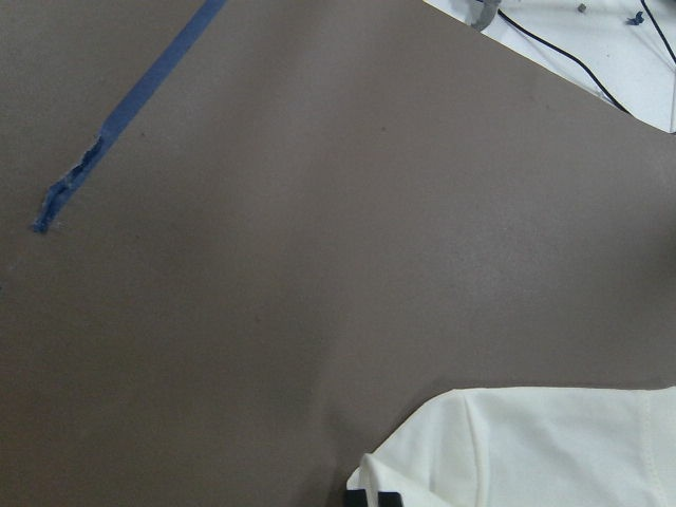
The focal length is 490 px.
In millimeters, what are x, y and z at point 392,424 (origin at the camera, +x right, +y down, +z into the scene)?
(25, 77, 225)

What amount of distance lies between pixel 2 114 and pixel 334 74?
0.173 m

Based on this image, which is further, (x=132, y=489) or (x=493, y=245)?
(x=493, y=245)

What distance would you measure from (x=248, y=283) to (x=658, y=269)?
0.820ft

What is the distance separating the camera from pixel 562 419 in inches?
9.71

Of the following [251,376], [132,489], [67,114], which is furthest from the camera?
[67,114]

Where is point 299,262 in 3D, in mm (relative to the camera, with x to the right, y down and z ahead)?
(-19, 3, 242)

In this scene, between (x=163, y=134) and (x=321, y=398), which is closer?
(x=321, y=398)

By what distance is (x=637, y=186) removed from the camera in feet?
1.065

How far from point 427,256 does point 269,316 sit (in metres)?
0.091

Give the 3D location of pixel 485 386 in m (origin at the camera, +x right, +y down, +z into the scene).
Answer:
(0.073, 0.064, 0.244)

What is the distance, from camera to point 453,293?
25.9 cm

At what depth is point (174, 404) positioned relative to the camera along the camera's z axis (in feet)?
0.669

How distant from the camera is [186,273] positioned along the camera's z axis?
0.740 ft

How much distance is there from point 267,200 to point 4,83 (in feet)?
0.451

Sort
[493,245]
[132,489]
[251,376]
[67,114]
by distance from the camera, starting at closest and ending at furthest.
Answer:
[132,489]
[251,376]
[67,114]
[493,245]

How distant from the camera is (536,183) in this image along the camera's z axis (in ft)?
0.991

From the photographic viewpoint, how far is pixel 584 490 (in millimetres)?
236

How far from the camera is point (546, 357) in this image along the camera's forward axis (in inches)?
10.19

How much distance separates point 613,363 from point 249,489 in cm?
20.2

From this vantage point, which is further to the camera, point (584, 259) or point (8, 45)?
point (584, 259)

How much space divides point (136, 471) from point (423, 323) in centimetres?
14.3

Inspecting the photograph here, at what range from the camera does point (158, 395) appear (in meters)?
0.204
